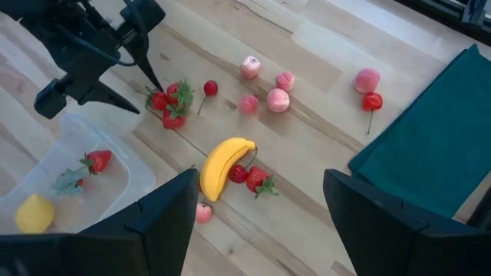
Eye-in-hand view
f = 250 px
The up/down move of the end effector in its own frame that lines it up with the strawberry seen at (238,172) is 10.5 cm down.
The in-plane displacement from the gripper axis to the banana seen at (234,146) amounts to 2.6 cm left and 7.4 cm down.
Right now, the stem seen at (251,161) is 24.6 cm from the gripper tips.
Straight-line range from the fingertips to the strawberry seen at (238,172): 22.6 cm.
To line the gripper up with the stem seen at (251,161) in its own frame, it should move 0.3 cm left and 10.1 cm down.
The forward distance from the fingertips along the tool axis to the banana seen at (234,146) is 21.3 cm.
